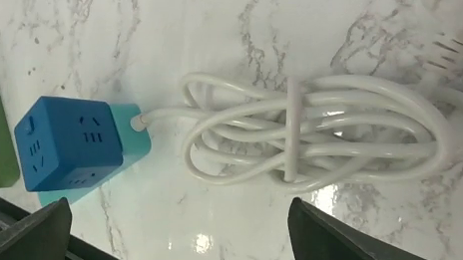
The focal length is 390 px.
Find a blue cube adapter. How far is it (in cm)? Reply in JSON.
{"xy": [75, 142], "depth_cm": 29.2}
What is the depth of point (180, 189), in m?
0.324
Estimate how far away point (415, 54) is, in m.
0.205
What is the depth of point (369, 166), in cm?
20.7
